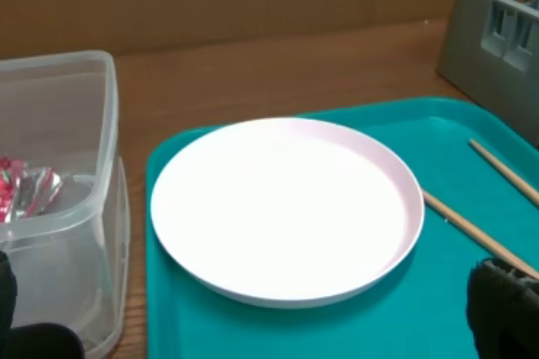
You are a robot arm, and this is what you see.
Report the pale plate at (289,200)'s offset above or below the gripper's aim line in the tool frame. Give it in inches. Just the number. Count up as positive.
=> -5.5
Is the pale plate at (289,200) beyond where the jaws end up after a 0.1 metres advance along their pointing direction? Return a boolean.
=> True
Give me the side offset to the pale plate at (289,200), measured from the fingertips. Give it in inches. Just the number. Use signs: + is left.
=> -1.3
